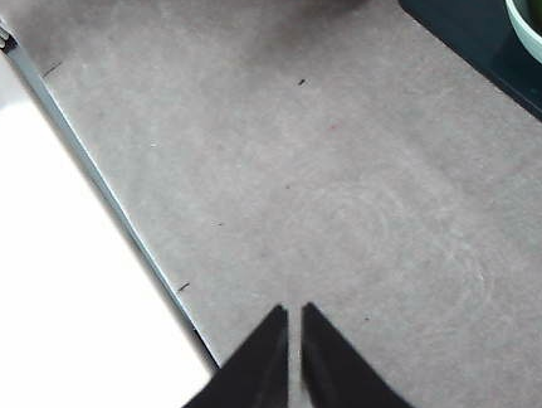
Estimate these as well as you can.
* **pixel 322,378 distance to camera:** 90 millimetres
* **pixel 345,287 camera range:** 331 millimetres
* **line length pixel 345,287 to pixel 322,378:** 244 millimetres
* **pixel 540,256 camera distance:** 303 millimetres
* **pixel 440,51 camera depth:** 360 millimetres
